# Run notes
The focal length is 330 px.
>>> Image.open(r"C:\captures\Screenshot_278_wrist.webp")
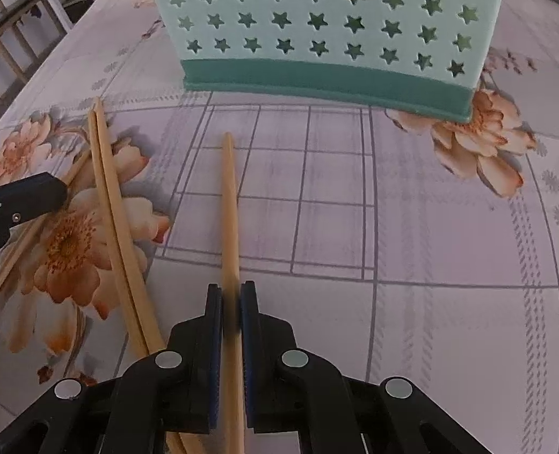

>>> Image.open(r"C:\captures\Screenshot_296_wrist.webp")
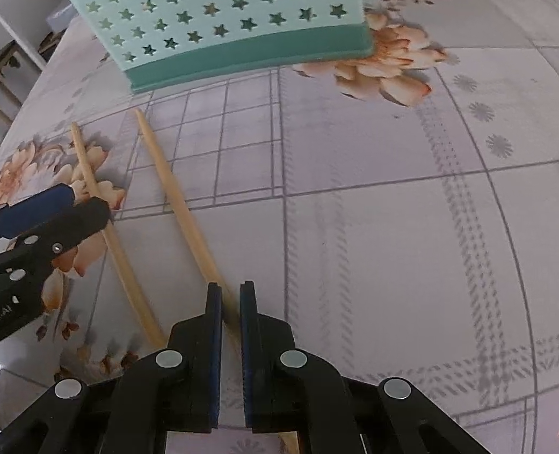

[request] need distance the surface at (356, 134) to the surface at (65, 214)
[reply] Straight line: 14.9 cm.
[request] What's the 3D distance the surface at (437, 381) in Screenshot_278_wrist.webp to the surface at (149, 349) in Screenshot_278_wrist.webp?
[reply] That's roughly 11.3 cm.
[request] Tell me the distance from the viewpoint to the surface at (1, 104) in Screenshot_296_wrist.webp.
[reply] It's about 124.3 cm away.
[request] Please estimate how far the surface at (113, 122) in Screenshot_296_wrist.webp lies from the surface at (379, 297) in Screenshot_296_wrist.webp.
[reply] Roughly 21.8 cm.
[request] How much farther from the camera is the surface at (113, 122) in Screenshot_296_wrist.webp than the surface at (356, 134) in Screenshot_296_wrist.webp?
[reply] Around 6.0 cm, I think.
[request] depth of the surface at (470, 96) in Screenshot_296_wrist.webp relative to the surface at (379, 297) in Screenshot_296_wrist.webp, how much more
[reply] Something like 3.3 cm.
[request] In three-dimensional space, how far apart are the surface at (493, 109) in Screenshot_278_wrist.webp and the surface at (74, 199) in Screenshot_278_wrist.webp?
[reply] Just about 26.4 cm.
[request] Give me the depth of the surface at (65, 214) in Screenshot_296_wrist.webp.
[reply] About 13.5 cm.
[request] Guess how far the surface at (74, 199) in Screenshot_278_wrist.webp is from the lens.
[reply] Approximately 16.6 cm.
